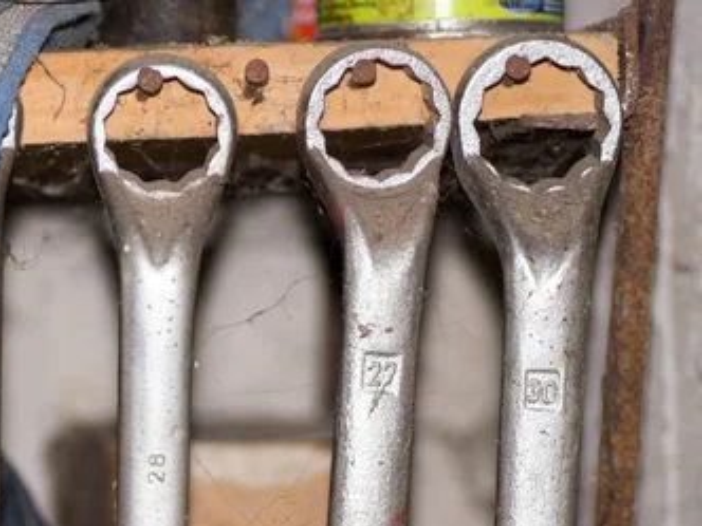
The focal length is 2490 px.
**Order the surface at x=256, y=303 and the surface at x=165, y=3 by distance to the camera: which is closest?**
surface at x=165, y=3

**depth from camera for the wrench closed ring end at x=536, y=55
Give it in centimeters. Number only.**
66

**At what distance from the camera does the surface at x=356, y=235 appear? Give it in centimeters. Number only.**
68

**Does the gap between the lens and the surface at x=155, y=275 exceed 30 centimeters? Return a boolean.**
true

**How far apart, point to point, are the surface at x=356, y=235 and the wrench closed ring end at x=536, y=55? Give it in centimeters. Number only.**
7

